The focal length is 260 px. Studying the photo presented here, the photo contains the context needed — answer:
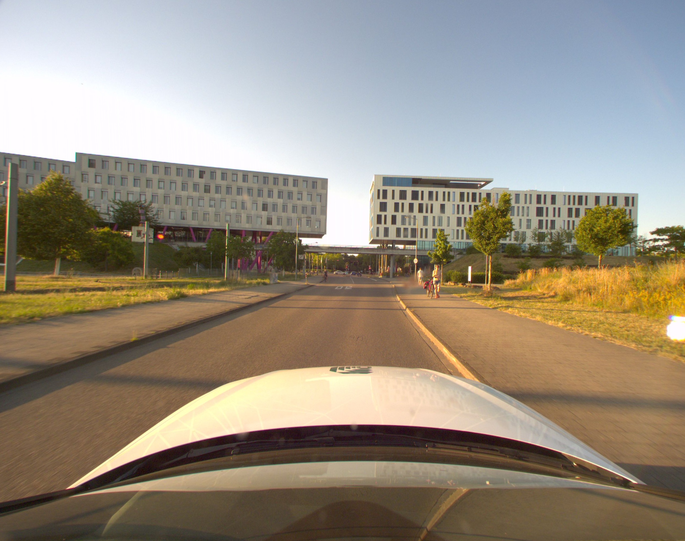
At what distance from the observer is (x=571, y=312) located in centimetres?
909

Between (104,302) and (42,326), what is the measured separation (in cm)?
462

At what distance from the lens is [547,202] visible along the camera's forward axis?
71133 millimetres

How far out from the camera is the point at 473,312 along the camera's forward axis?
898 centimetres

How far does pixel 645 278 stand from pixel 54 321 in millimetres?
21853

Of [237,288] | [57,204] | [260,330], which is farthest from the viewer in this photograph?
[57,204]

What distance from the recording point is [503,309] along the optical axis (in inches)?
375

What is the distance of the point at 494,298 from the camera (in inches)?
516

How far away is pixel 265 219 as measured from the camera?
2791 inches

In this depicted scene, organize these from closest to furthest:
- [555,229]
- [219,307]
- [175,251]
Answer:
1. [219,307]
2. [175,251]
3. [555,229]

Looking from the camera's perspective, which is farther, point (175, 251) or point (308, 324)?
point (175, 251)

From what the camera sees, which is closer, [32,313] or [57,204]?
[32,313]

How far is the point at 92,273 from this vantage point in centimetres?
3766

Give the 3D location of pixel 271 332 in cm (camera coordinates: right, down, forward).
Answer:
(-195, 162, 656)

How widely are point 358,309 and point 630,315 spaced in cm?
937

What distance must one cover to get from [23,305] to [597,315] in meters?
19.3

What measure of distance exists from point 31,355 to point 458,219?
254 ft

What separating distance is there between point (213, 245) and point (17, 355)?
47704mm

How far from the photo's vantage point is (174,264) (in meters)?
49.7

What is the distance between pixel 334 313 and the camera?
30.6ft

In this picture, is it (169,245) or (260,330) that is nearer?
(260,330)

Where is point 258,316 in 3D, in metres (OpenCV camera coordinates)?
(-3.07, 1.64, 8.89)

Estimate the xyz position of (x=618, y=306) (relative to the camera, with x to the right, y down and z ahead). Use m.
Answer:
(10.42, 1.42, 9.84)
